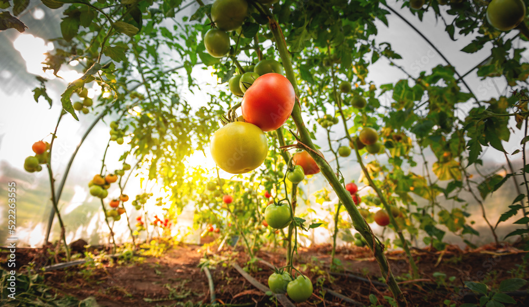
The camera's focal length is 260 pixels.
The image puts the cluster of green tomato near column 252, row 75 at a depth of forty centimetres.
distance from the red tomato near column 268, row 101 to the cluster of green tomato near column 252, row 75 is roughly eleven centimetres
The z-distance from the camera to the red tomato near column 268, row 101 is thirty-one centimetres.
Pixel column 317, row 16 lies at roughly fifty-two centimetres from the camera.
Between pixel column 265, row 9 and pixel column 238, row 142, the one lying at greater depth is pixel column 265, row 9.
